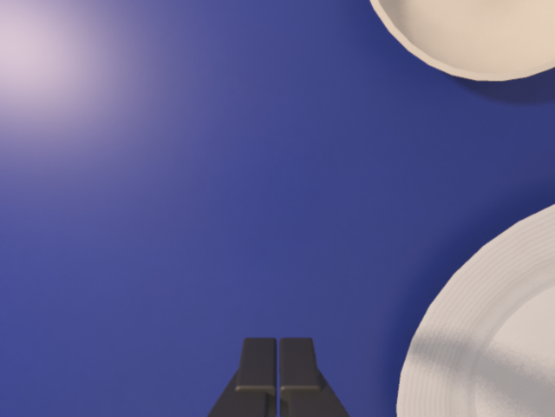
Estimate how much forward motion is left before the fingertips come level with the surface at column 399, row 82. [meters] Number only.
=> 0.093
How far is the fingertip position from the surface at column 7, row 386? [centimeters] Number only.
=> 19.5
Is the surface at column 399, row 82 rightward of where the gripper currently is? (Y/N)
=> Y
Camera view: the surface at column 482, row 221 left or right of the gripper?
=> right
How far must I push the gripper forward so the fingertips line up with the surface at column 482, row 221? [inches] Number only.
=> 3.7
